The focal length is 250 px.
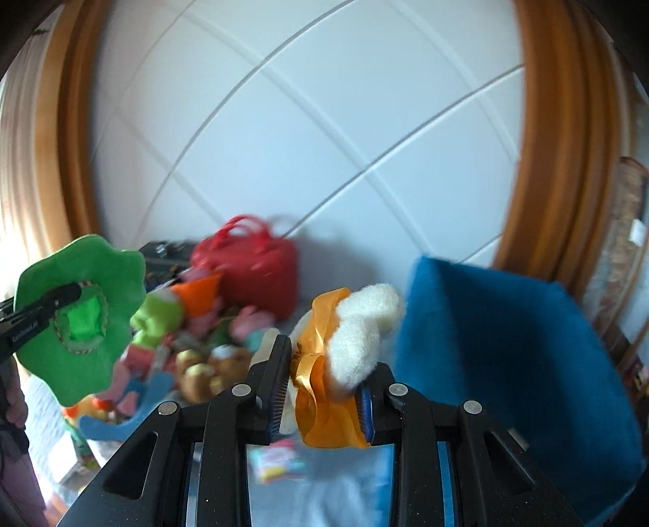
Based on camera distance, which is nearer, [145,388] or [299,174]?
[145,388]

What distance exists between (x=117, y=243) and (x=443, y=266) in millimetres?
1158

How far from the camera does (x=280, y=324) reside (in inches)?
27.40

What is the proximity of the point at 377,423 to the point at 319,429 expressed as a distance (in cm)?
3.0

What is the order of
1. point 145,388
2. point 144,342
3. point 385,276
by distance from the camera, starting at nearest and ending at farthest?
point 145,388 → point 144,342 → point 385,276

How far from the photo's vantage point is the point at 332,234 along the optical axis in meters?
0.690

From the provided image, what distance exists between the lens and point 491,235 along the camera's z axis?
0.612 m

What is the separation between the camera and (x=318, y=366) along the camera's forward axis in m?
0.089

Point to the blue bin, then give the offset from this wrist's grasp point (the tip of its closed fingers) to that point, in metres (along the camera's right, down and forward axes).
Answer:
[507, 365], offset (0.503, 0.206, 0.377)

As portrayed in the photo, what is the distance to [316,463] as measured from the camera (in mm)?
372

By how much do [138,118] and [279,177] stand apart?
21.85 inches

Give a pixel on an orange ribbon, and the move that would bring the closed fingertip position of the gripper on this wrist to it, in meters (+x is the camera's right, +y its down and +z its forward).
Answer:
(312, 388), offset (-0.004, 0.005, -0.044)

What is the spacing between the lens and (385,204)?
627mm

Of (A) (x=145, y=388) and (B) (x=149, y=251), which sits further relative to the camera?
(B) (x=149, y=251)

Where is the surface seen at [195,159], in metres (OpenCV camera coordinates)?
(-0.365, -0.340, 0.606)

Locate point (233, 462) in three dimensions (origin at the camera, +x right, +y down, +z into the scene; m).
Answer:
(-0.021, 0.046, 0.046)

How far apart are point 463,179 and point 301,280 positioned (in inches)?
22.25

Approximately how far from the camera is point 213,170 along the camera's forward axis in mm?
622

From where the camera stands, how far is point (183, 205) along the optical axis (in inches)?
26.89
